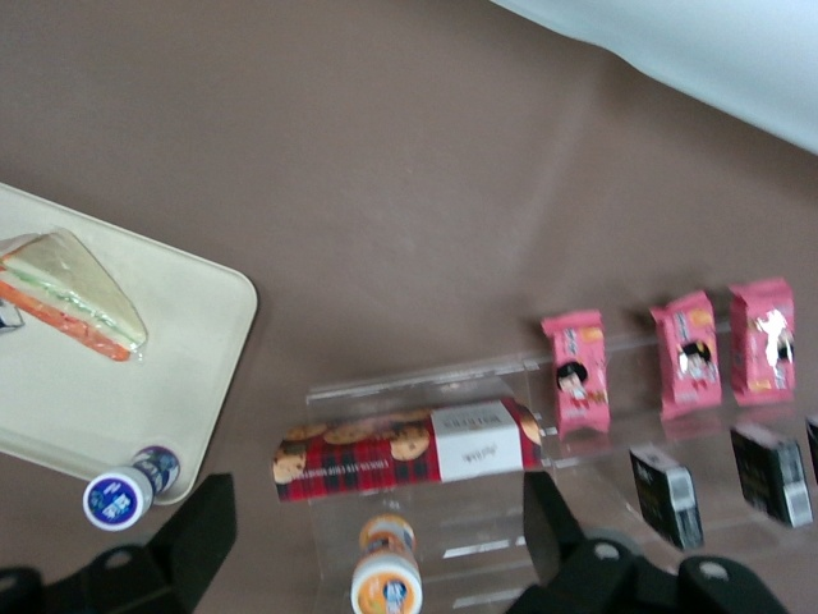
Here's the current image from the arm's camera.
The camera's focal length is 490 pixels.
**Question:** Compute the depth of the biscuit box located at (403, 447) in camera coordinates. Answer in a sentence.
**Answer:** The camera is 43.1 cm from the biscuit box located at (403, 447).

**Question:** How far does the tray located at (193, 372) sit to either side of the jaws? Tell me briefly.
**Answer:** Approximately 23.1 cm to the left.

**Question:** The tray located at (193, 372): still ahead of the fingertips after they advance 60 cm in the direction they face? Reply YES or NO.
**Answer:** NO

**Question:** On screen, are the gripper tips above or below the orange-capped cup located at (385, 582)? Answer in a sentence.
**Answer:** The gripper tips appear above the orange-capped cup located at (385, 582) in the picture.

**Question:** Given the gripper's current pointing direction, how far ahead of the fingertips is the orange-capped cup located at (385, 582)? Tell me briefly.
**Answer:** About 20.0 cm.

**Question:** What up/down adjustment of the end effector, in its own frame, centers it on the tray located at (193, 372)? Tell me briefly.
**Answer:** Move 6.5 cm down.

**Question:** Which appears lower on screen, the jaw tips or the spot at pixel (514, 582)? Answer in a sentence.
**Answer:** In the 2D image, the spot at pixel (514, 582) appears lower than the jaw tips.

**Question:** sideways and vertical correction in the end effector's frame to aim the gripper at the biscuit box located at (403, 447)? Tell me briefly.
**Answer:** You'd move 0.2 cm to the left and 10.4 cm down.

